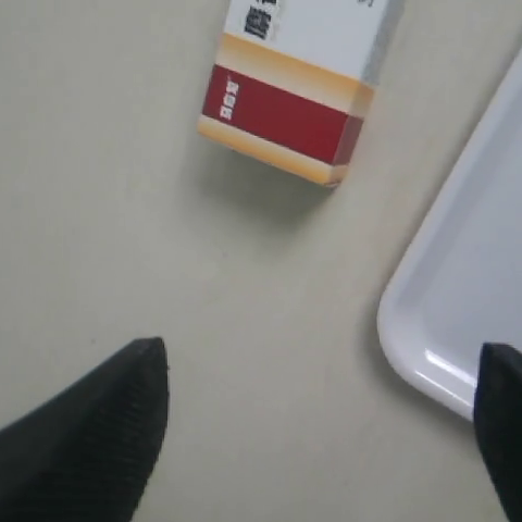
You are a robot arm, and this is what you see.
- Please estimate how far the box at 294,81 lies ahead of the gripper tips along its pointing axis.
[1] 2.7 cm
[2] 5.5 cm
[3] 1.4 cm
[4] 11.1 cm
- 4
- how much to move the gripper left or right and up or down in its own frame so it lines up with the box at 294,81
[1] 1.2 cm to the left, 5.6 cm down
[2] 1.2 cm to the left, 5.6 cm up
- 2
